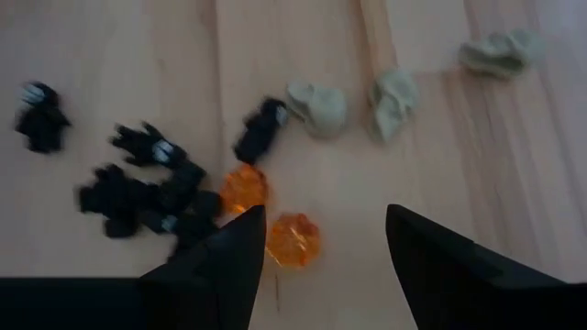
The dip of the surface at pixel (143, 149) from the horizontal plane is 9 degrees.
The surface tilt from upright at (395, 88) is 86 degrees.
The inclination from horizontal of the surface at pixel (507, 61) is 71 degrees.
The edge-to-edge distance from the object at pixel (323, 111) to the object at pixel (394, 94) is 1.2 centimetres.
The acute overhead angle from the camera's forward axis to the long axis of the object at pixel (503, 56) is 82 degrees.
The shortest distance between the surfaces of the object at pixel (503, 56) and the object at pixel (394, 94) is 3.3 centimetres.
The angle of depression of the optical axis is 76 degrees.
